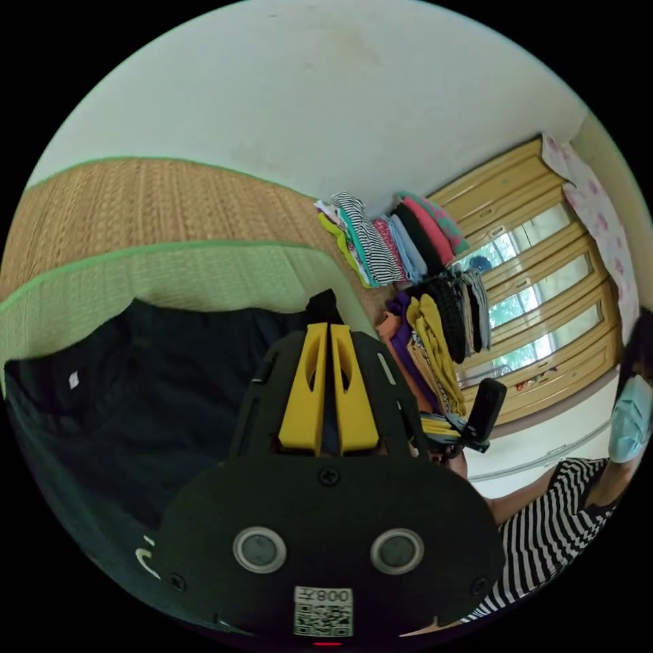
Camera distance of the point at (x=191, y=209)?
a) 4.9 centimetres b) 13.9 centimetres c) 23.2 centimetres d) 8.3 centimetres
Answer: c)
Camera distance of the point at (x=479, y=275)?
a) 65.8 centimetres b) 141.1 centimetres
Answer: a)
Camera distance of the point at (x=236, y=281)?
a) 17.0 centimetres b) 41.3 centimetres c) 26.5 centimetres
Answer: c)
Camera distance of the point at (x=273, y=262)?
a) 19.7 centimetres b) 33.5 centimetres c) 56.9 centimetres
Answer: b)
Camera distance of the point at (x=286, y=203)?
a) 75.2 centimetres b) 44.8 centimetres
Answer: b)
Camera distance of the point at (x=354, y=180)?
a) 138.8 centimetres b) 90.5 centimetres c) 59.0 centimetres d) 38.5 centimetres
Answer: c)
